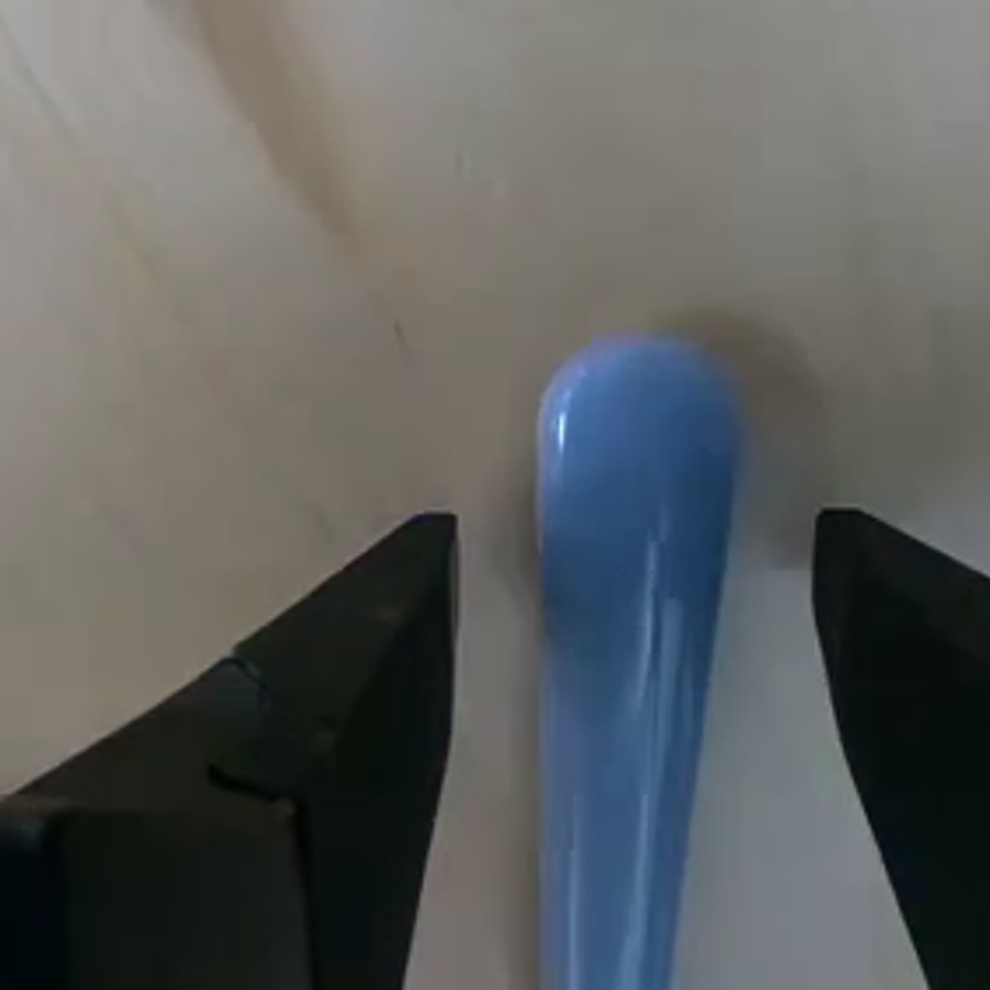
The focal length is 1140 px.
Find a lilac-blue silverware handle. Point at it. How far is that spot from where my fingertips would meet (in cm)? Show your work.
Where the fingertips would meet: at (647, 568), depth ≈ 11.0 cm
Lilac-blue silverware handle: at (634, 463), depth ≈ 10.6 cm
Forward = object depth - fingertip depth = 10.6 - 11.0 = -0.4 cm
Right of the fingertips ≈ -0.1 cm
Down from the fingertips ≈ -1.0 cm
Distance = √(forward² + right² + down²) = √((-0.4)² + (-0.1)² + (-1.0)²) = 1.1 cm
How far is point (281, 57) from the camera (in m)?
0.100
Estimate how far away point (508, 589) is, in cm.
11.6
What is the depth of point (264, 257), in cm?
10.5
